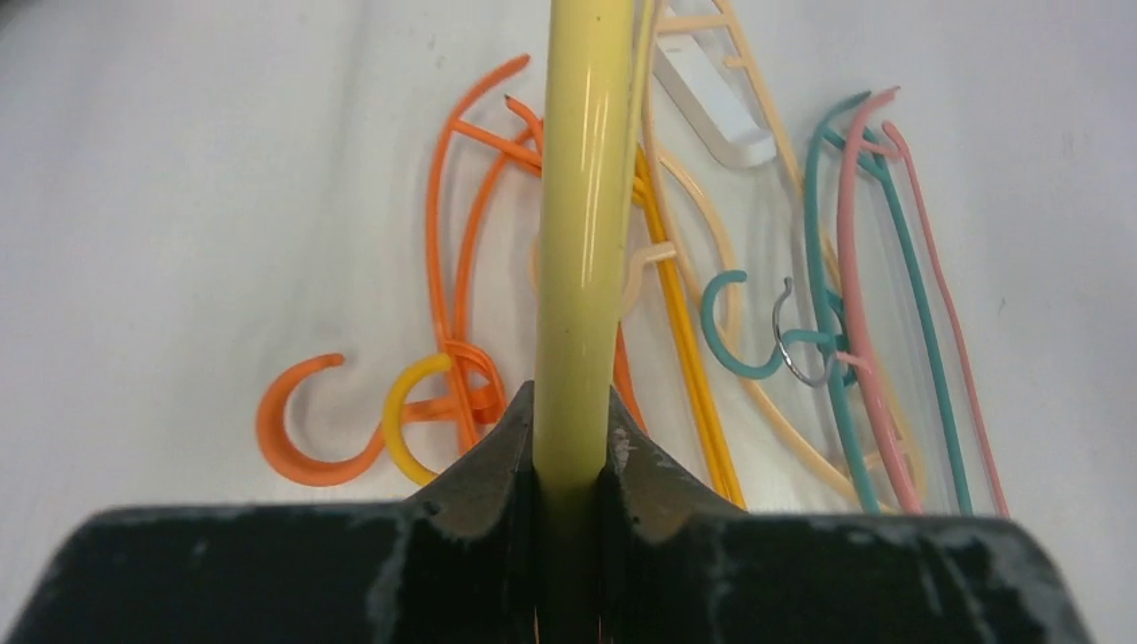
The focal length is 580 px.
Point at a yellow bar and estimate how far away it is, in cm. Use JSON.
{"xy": [586, 354], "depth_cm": 9.0}
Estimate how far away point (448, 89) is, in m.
0.368
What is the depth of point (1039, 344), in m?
0.407
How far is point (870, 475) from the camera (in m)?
0.349
